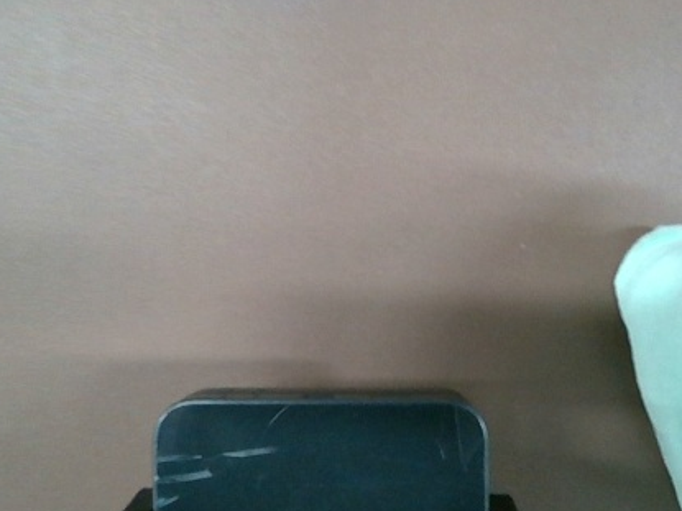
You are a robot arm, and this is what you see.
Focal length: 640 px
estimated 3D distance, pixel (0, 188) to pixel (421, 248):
5.1 inches
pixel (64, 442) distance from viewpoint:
8.0 inches
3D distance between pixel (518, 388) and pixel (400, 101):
3.9 inches
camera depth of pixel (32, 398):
8.0 inches
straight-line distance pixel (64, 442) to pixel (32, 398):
0.7 inches
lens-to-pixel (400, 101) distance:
7.8 inches
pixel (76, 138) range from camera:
7.8 inches
